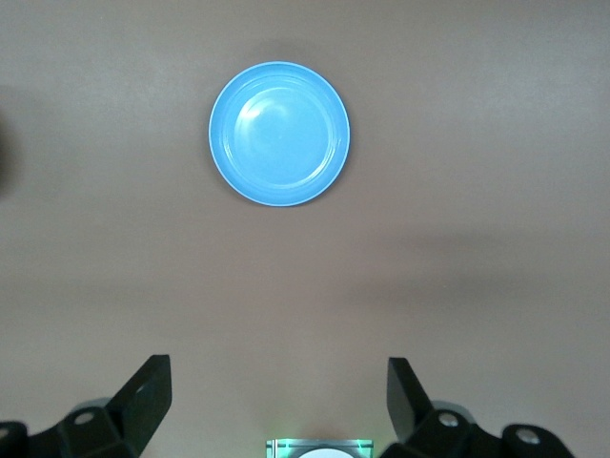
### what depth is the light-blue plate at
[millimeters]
535 mm

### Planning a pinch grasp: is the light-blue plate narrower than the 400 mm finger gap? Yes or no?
yes

